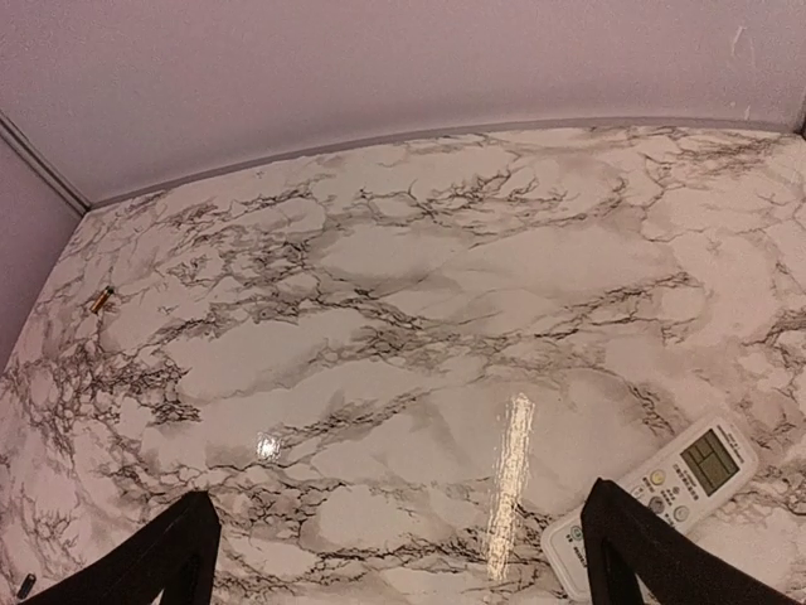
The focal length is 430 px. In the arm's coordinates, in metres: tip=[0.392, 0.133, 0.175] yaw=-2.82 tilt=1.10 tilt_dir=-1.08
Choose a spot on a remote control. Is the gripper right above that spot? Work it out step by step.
Remote control: at (709, 460)
Going straight down, the gripper lands at: (487, 540)
Gap right in the picture ≈ 0.134 m
Gap up in the picture ≈ 0.020 m
Picture right, in the arm's axes = (cos(yaw), sin(yaw)) = (cos(-2.82), sin(-2.82)) = (-0.949, -0.316)
Picture up, in the arm's axes = (-sin(yaw), cos(yaw)) = (0.316, -0.949)
Move = gap right × picture right + gap up × picture up = 0.134 × (-0.949, -0.316) + 0.020 × (0.316, -0.949) = (-0.121, -0.061) m
Target = tip + move = (0.392, 0.133) + (-0.121, -0.061) = (0.271, 0.072) m
Length of the move = √((-0.121)² + (-0.061)²) = 0.136 m
Lined up (within 0.02 m)? 0.136 ≥ 0.02, so no
